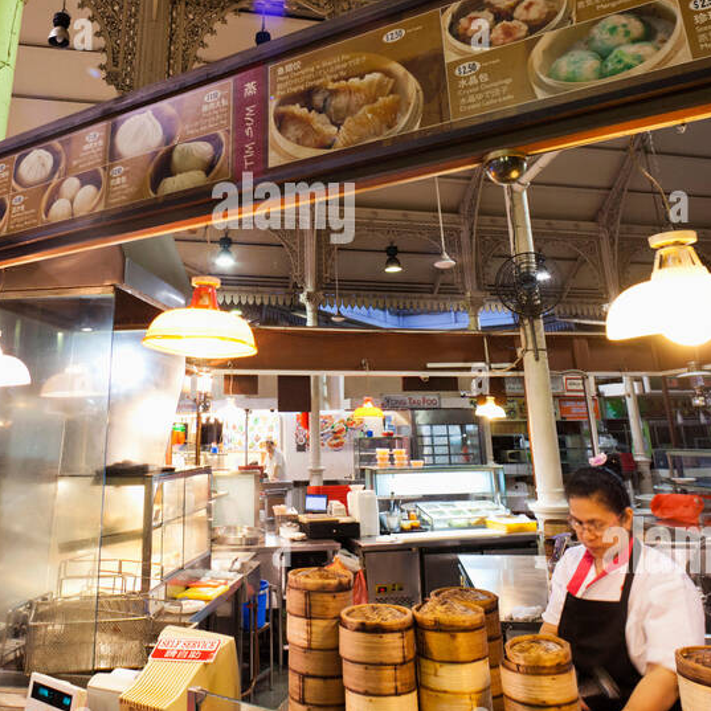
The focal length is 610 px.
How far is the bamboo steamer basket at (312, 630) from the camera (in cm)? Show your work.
Edge pixels: (285, 631), (338, 635)
Physical size ≈ 17.8 cm
Size in the image = sqrt((338 - 285)^2 + (635 - 631)^2) = 53 px
Depth = focal length * physical size / size in the image = 610 * 17.8 / 53 = 204.9 cm
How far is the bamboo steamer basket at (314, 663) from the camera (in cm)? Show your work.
Edge pixels: (287, 659), (341, 664)
Physical size ≈ 18.2 cm
Size in the image = sqrt((341 - 287)^2 + (664 - 659)^2) = 54 px
Depth = focal length * physical size / size in the image = 610 * 18.2 / 54 = 205.6 cm
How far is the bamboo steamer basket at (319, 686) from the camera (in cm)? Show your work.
Edge pixels: (288, 685), (344, 693)
Physical size ≈ 19.2 cm
Size in the image = sqrt((344 - 288)^2 + (693 - 685)^2) = 57 px
Depth = focal length * physical size / size in the image = 610 * 19.2 / 57 = 205.5 cm
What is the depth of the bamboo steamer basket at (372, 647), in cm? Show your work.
Edge pixels: (339, 644), (415, 647)
Physical size ≈ 22.8 cm
Size in the image = sqrt((415 - 339)^2 + (647 - 644)^2) = 76 px
Depth = focal length * physical size / size in the image = 610 * 22.8 / 76 = 183.0 cm
